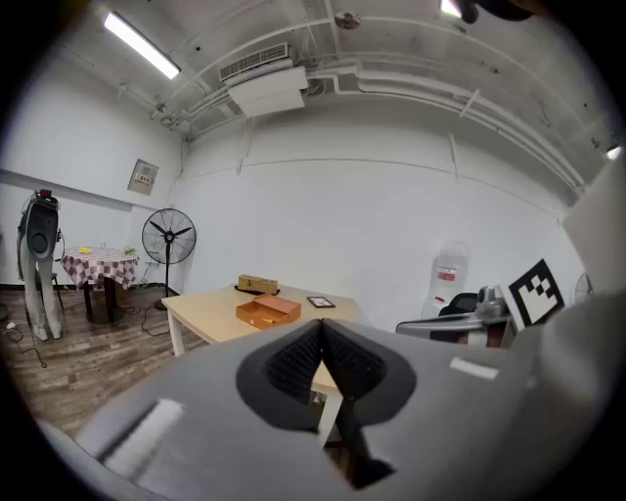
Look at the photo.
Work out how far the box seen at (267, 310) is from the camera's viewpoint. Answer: 0.720 meters
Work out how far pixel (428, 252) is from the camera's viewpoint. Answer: 1.126 meters
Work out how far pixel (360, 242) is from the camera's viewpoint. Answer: 1.277 meters
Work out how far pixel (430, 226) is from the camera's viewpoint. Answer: 1.132 meters
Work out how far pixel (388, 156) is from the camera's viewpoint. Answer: 1.262 meters
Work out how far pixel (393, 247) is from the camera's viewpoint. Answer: 1.206 meters
